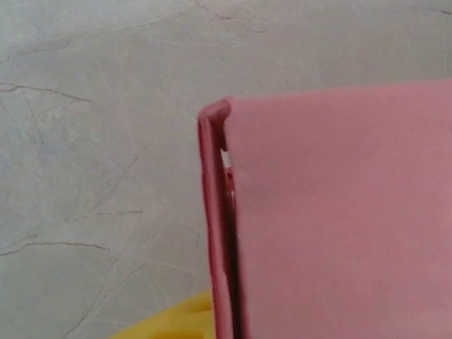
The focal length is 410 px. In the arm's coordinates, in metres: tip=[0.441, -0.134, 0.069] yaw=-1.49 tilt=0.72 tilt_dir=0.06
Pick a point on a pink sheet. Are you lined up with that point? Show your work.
Pink sheet: pixel (401, 242)
Spot straight below the gripper: (242, 297)
Gap right in the picture: about 0.014 m
Gap up in the picture: about 0.013 m
Picture right, in the arm's axes = (cos(yaw), sin(yaw)) = (cos(-1.49), sin(-1.49)) = (0.081, -0.997)
Picture up, in the arm's axes = (-sin(yaw), cos(yaw)) = (0.997, 0.081)
Move = gap right * picture right + gap up * picture up = 0.014 * (0.081, -0.997) + 0.013 * (0.997, 0.081) = (0.014, -0.013) m
New position = tip + move = (0.441, -0.134) + (0.014, -0.013) = (0.455, -0.147) m
Distance to move = sqrt(0.014^2 + (-0.013)^2) = 0.019 m
Lined up (within 0.02 m)? 0.019 < 0.02, so yes
